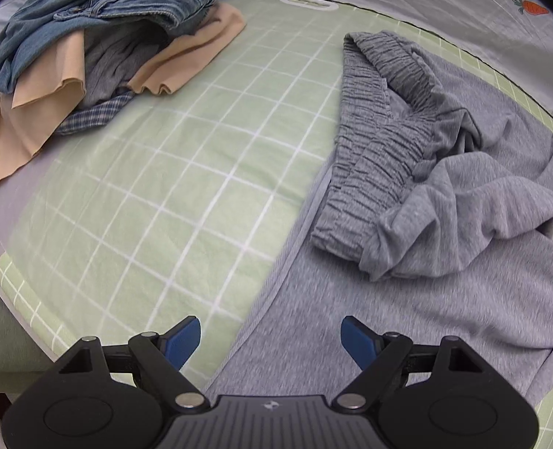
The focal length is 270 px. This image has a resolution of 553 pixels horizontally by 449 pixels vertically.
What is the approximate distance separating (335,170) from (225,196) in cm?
8.7

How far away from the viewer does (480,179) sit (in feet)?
0.57

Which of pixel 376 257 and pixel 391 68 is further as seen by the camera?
pixel 391 68

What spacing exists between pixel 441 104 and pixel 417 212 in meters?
0.12

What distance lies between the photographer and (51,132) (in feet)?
0.73

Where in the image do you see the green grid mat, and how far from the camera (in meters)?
[168, 194], 0.212 meters

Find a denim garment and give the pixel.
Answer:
(87, 22)

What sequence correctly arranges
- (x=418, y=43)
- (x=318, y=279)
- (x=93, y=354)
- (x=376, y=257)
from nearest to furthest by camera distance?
(x=93, y=354) → (x=376, y=257) → (x=318, y=279) → (x=418, y=43)

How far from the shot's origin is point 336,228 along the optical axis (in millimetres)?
171

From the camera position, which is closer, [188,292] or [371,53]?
[188,292]

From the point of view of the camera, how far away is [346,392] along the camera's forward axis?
0.06 m

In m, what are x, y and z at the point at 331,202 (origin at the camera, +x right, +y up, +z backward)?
(0.036, 0.015, -0.178)

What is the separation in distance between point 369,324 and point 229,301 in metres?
0.10

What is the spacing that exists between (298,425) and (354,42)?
1.225 ft

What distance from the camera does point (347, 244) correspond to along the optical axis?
16.7cm

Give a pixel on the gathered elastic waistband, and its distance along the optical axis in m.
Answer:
[376, 111], 0.232 m

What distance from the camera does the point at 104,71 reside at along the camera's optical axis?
0.23 meters

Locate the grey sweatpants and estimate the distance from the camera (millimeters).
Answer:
(398, 217), 152 millimeters

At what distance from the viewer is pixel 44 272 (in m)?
0.18

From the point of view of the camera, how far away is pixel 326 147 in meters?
0.23

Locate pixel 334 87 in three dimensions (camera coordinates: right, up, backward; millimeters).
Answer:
(61, 147, -261)
